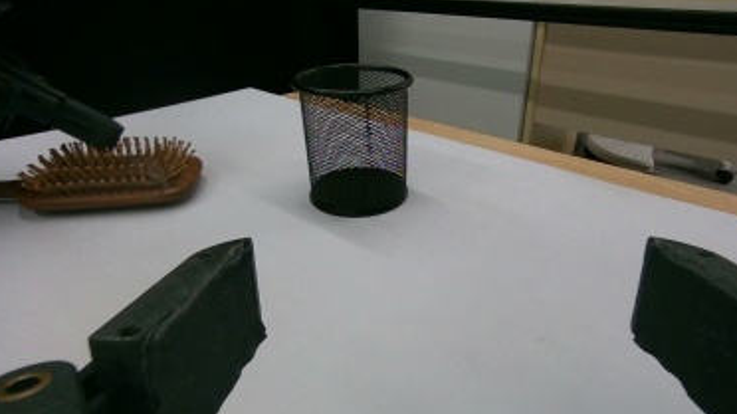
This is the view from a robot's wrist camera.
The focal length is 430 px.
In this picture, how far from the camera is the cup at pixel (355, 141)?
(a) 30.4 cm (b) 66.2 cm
(a) 30.4 cm
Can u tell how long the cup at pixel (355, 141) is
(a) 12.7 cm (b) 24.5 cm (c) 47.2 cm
(a) 12.7 cm
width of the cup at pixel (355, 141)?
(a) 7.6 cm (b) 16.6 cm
(a) 7.6 cm
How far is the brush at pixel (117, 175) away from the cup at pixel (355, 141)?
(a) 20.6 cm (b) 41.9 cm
(a) 20.6 cm
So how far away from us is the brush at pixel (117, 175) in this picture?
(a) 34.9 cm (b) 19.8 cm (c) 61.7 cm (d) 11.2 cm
(a) 34.9 cm
